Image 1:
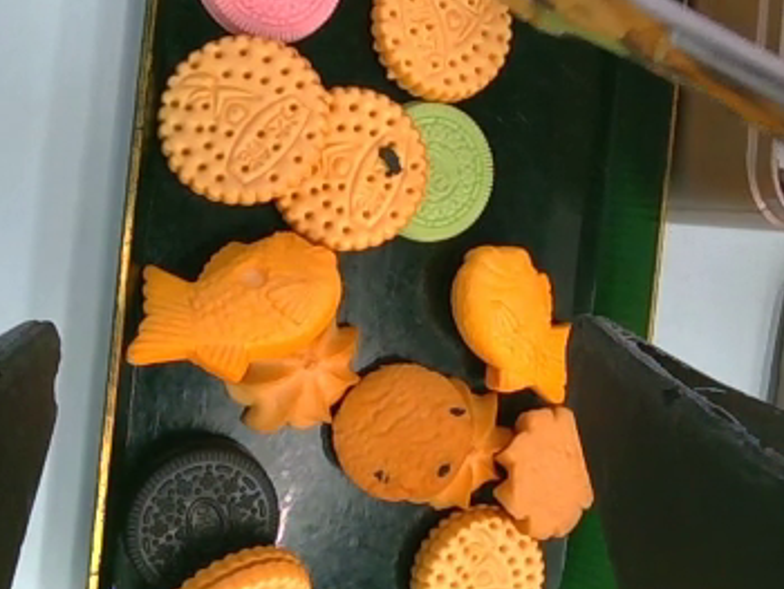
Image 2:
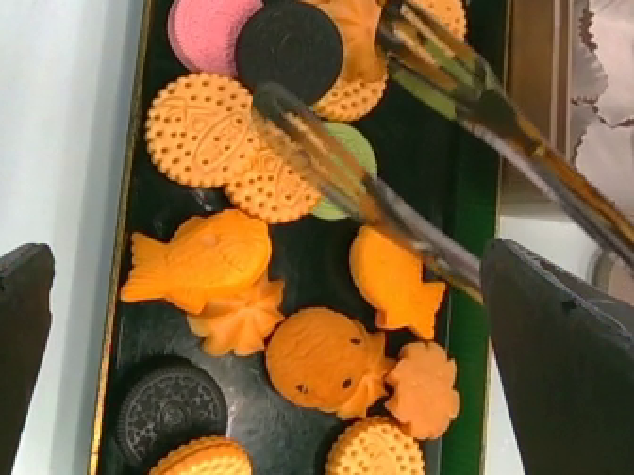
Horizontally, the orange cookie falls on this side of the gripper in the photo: right
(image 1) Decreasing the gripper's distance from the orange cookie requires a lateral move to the left.
